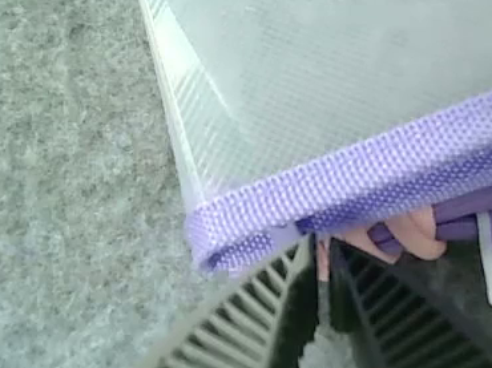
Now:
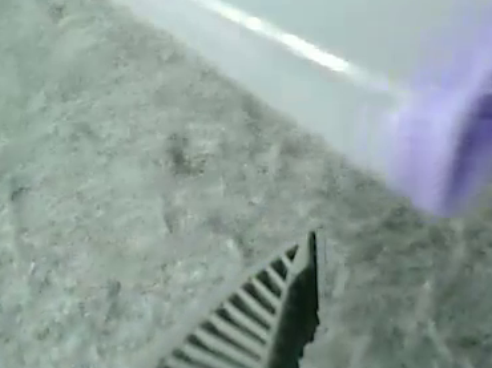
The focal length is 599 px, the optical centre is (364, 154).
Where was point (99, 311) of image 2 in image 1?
[154, 176]
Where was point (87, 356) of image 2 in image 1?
[136, 221]
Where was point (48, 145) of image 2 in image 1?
out of view
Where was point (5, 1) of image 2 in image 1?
out of view
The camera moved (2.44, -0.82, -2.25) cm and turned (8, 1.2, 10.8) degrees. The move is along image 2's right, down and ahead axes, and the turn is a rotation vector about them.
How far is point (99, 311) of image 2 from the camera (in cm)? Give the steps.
In image 1: (154, 176)
Lens distortion: small
Without the rotation = (154, 176) rotated by (-8, -1.2, -10.8) degrees = (152, 302)
Disparity in x = 152 - 99 = 53 px
Pixels from centre = 152 - 364 = -212 px
Depth = (focal length * move right - pixels from centre * move ahead) / disparity = (599 * 2.44 - (-212) * (-2.25)) / 53 = (1461.56 - 477) / 53 = 984.56 / 53 = 18.6 cm
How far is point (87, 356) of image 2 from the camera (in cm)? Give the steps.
In image 1: (136, 221)
Lens distortion: small
Without the rotation = (136, 221) rotated by (-8, -1.2, -10.8) degrees = (140, 353)
Disparity in x = 140 - 87 = 53 px
Pixels from centre = 140 - 364 = -224 px
Depth = (focal length * move right - pixels from centre * move ahead) / disparity = (599 * 2.44 - (-224) * (-2.25)) / 53 = (1461.56 - 504) / 53 = 957.56 / 53 = 18.1 cm
